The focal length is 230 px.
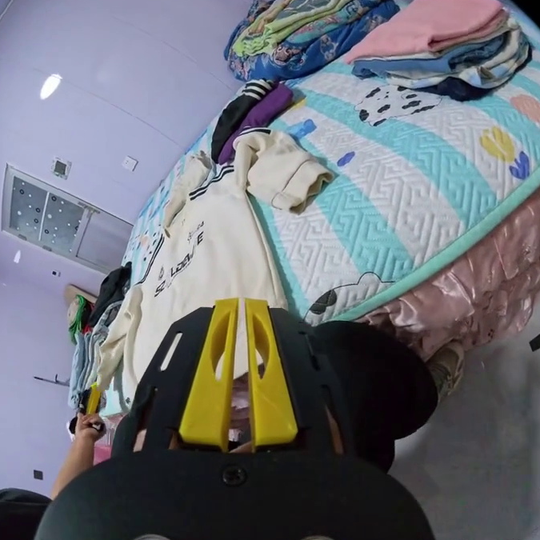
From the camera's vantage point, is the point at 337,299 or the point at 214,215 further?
the point at 214,215

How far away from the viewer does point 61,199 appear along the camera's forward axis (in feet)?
4.566

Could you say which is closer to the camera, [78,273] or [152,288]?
[152,288]

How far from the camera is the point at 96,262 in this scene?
1987 mm

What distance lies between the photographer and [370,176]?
280 millimetres

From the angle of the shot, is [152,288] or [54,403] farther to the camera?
[54,403]

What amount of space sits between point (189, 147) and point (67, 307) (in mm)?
2524

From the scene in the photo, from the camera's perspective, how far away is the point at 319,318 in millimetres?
280

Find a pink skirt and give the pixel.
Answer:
[510,262]

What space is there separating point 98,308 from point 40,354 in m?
2.005

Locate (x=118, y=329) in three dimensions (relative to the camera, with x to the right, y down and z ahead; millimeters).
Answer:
(-543, 199, 670)

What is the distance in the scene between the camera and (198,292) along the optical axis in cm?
43.5

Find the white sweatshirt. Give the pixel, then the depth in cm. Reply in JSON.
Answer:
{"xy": [206, 256], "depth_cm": 47.4}

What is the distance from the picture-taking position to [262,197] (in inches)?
16.03

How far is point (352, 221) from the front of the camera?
0.902 ft

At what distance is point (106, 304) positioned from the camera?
928 mm

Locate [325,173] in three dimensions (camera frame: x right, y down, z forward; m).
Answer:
(0.085, -0.146, 0.326)

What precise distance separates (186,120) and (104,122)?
59.0cm

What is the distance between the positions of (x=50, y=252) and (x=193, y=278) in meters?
2.493
